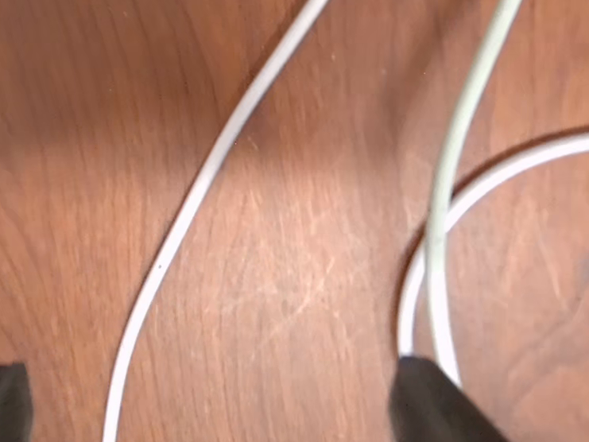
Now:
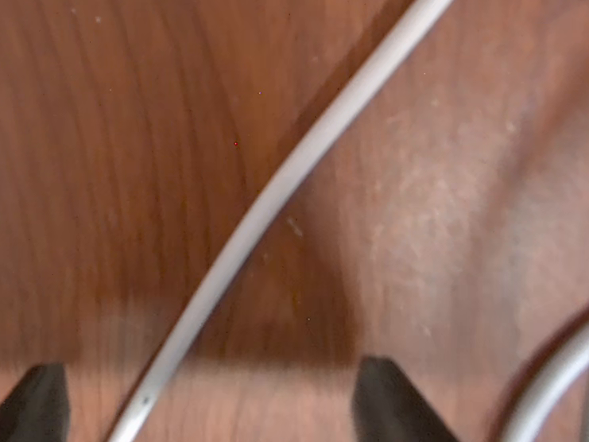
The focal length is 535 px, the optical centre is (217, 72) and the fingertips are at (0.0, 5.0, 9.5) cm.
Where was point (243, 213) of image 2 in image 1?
[218, 133]
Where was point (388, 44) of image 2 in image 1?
[299, 20]
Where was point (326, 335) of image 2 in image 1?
[278, 218]
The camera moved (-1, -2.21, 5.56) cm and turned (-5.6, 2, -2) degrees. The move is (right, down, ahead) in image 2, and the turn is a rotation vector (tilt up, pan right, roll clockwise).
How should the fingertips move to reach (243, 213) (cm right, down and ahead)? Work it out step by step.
In image 1: (218, 133)
Lens distortion: small
With the camera's turn undone = (218, 133) rotated by (5.6, -2, 2) degrees = (198, 80)
Disparity in y = 80 - 213 = -133 px
Pixels from centre = 80 - 72 = 8 px
Depth = (focal length · move down - pixels from centre · move ahead) / disparity = (535 · (-2.21) - 8 · 5.56) / (-133) = (-1182.35 - 44.48) / (-133) = -1226.83 / (-133) = 9.2 cm
Right of the camera = (x - centre x) · depth / focal length = (243 - 217) · 9.2 / 535 = 0.4 cm
Down from the camera = (y - centre y) · depth / focal length = (213 - 72) · 9.2 / 535 = 2.4 cm
Offset = (right, down, depth) - fingertips = (0.4, 2.4, 9.2) - (0.0, 5.0, 9.5) = (0.4, -2.6, -0.3) cm
Between the fingers? no
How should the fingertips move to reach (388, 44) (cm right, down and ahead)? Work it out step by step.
In image 1: (299, 20)
Lens distortion: small
With the camera's turn undone = (299, 20) rotated by (5.6, -2, 2) degrees = (284, -30)
Disparity in x = 284 - 388 = -104 px
Pixels from centre = 284 - 217 = 67 px
Depth = (focal length · move right - pixels from centre · move ahead) / disparity = (535 · (-1) - 67 · 5.56) / (-104) = (-535 - 372.52) / (-104) = -907.52 / (-104) = 8.7 cm
Right of the camera = (x - centre x) · depth / focal length = (388 - 217) · 8.7 / 535 = 2.8 cm
Down from the camera = (y - centre y) · depth / focal length = (44 - 72) · 8.7 / 535 = -0.5 cm
Offset = (right, down, depth) - fingertips = (2.8, -0.5, 8.7) - (0.0, 5.0, 9.5) = (2.8, -5.5, -0.8) cm
Between the fingers? no
